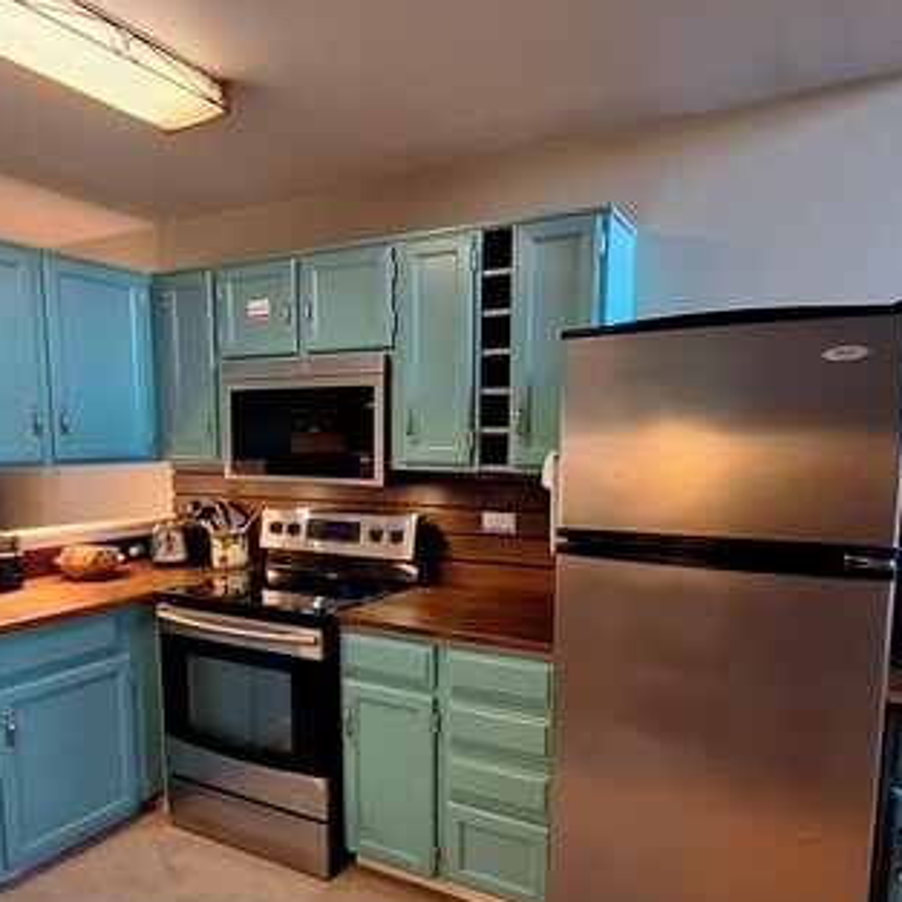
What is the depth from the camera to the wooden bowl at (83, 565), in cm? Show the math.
Edge pixels: (53, 561), (122, 561)
True size parallel to the image plane ≈ 29.4 cm
Size in the image = 122 − 53 = 69 px
Focal length ≈ 690 px
Depth = focal length × true size ÷ size in the image = 690 × 29.4 ÷ 69 = 294.0 cm
